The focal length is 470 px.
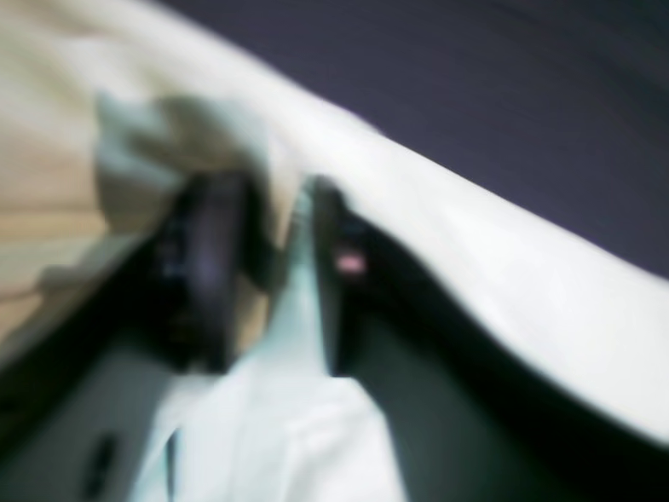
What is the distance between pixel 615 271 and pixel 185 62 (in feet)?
0.544

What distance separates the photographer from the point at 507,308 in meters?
0.156

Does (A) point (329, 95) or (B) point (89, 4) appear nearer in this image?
(B) point (89, 4)

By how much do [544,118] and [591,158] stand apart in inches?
0.91

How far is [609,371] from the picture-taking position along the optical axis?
173 millimetres

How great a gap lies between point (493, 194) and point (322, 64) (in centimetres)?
7.2

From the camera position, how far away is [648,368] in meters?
0.180

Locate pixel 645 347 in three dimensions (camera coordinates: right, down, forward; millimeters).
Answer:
(109, 34, 183)

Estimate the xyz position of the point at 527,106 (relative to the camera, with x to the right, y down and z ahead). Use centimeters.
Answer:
(6.1, -4.7, 16.0)

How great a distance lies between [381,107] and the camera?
15.1 cm

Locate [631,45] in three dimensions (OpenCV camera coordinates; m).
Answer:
(0.092, -0.064, 0.159)

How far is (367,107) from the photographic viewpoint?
150mm

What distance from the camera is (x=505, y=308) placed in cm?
15.6

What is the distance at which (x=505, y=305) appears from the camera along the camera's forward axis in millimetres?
156

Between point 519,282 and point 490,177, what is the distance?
0.036 meters

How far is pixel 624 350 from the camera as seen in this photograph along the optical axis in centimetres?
17.8

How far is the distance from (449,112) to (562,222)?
0.059 metres

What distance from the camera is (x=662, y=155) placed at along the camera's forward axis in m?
0.174

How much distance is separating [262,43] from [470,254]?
0.089 meters

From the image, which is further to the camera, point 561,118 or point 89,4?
point 561,118
